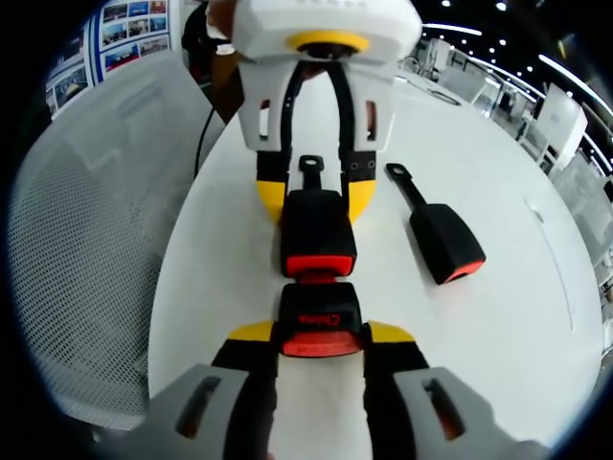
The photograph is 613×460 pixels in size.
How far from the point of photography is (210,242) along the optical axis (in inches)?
6.39

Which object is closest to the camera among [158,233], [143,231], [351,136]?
[351,136]

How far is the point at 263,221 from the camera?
17.7 cm

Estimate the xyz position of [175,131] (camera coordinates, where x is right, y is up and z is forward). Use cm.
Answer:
(-19.0, 14.1, 20.4)

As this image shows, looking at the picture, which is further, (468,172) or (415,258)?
(468,172)

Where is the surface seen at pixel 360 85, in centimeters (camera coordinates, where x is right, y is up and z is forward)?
(2.8, 8.8, 9.4)

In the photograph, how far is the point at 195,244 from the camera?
0.526 ft

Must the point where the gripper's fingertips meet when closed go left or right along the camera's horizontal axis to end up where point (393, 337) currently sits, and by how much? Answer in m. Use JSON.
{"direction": "right", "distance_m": 0.034}

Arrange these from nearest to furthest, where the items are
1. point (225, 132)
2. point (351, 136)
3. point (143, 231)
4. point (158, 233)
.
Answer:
1. point (351, 136)
2. point (143, 231)
3. point (158, 233)
4. point (225, 132)

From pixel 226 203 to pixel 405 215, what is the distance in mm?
180

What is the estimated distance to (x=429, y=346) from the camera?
116 mm

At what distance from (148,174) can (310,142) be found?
0.214 m

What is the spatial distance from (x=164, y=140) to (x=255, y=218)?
0.174m

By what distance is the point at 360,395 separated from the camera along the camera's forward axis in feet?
0.325

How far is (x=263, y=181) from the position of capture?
13.9 cm

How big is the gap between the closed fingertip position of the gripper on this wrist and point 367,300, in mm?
40

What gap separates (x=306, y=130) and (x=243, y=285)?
0.242 metres

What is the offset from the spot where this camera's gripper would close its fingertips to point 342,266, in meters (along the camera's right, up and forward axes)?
(0.015, 0.040, 0.008)

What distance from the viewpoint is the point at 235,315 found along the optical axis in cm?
12.9

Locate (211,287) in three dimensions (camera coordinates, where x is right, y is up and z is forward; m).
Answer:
(-0.080, -0.041, 0.140)

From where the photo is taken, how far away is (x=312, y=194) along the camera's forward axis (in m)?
0.162

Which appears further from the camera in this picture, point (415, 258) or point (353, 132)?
point (415, 258)

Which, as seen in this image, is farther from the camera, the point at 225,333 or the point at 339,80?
the point at 225,333

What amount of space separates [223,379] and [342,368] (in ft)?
0.280

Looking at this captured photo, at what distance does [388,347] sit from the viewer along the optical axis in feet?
0.247

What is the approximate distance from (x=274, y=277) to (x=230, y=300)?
0.125 feet

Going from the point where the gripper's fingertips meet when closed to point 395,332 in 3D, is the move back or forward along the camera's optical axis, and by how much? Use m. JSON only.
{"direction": "back", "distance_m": 0.038}
